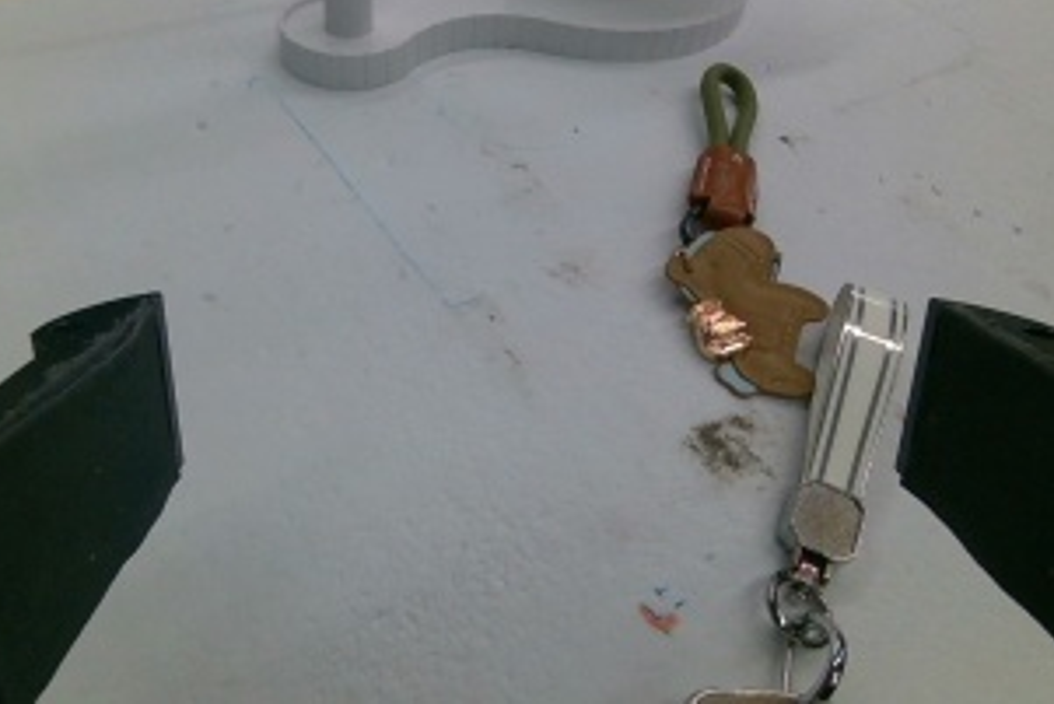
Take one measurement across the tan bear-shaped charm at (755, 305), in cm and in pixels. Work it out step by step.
Actual span ≈ 5.6 cm
Edges: (717, 231), (801, 393)
Span in the image = sqrt((801 - 717)^2 + (393 - 231)^2) = 182 px
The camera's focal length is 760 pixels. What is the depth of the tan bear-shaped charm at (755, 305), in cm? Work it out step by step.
Distance = focal length * actual span / span in the image = 760 * 5.6 / 182 = 23.4 cm
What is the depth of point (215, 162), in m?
0.27
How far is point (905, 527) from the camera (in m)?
0.19
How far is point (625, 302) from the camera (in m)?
0.24
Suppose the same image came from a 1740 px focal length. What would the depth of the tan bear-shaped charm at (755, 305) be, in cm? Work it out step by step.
Distance = focal length * actual span / span in the image = 1740 * 5.6 / 182 = 53.5 cm
